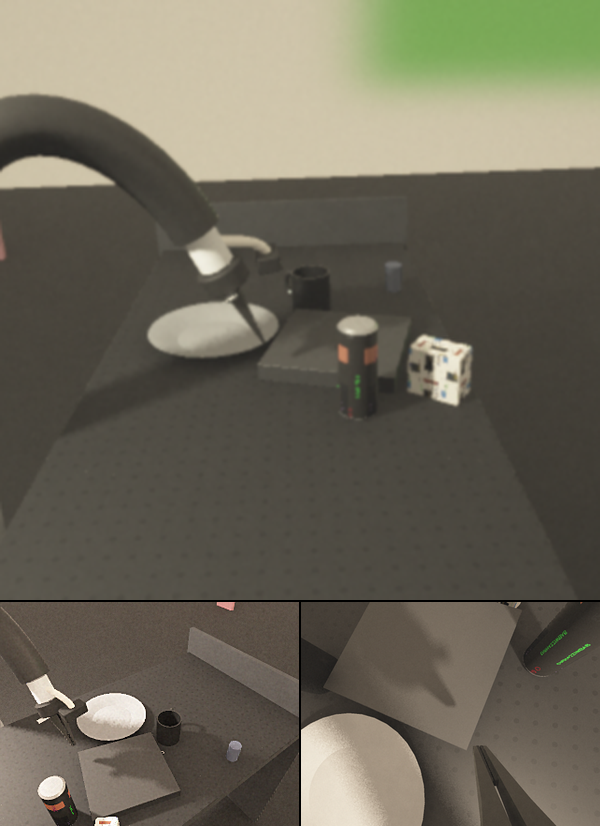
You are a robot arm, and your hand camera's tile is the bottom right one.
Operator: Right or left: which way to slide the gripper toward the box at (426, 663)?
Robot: left
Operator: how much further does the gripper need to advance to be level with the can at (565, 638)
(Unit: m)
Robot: 0.041
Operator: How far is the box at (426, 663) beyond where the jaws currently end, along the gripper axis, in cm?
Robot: 8.5
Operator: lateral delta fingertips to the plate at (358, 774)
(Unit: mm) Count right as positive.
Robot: -157
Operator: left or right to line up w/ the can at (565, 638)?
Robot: right
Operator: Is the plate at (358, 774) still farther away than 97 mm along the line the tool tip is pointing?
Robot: No
